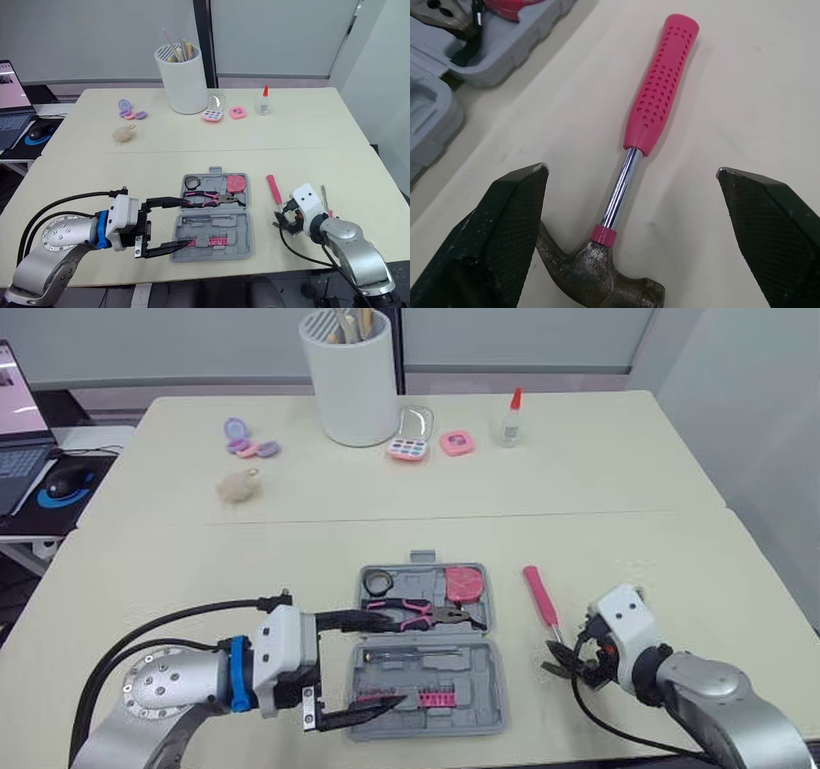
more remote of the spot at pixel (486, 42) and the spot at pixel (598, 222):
the spot at pixel (486, 42)
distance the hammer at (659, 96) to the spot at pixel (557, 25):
8.6 cm
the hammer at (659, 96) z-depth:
14.0 cm
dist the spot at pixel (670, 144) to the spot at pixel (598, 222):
5.9 cm
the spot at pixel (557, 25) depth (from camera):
16.4 cm
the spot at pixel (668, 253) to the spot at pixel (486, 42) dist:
16.0 cm
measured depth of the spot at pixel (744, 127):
14.8 cm
